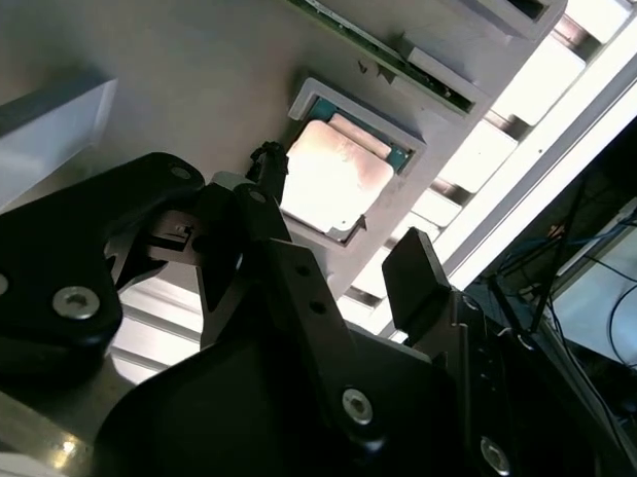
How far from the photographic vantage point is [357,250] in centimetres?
21.3

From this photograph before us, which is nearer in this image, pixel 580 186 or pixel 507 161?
pixel 507 161

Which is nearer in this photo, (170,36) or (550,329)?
(170,36)

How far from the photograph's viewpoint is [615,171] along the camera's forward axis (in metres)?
0.943

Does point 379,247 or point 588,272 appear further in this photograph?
point 588,272

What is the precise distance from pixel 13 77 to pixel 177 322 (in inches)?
5.97

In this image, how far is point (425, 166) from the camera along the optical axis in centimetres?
18.5

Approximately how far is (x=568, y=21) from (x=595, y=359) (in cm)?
162.2

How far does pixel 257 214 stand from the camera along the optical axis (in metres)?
0.109

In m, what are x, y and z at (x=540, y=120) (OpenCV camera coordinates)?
(0.100, -0.053, 0.182)

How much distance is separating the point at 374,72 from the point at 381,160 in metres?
0.035

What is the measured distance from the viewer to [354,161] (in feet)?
0.553

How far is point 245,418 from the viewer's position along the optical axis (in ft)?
0.208

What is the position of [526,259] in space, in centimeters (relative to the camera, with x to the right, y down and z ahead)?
(59.5, 6.0, 116.6)

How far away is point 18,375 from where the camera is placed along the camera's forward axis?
0.060 m

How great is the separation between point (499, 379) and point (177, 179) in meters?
0.091

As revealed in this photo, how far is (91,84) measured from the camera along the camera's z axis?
15.4 cm

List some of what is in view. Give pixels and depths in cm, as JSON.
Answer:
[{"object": "cpu", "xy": [331, 175], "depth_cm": 17.2}]
